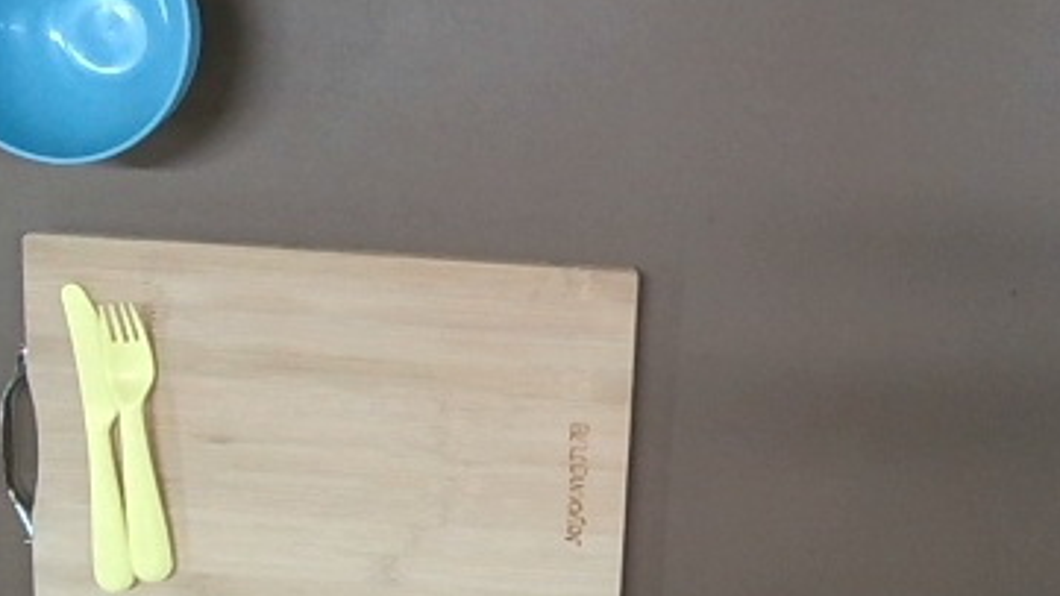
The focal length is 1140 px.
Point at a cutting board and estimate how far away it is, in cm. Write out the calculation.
Location: (391, 435)
Edge pixels: (38, 443), (624, 481)
Apparent span = √((624 - 38)² + (481 - 443)²) = 587 px
Real span ≈ 32.2 cm
Depth = focal length · real span / apparent span = 1140 · 32.2 / 587 = 62.5 cm
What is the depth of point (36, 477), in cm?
63.0
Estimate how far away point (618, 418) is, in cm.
60.9
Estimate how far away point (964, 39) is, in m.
0.588
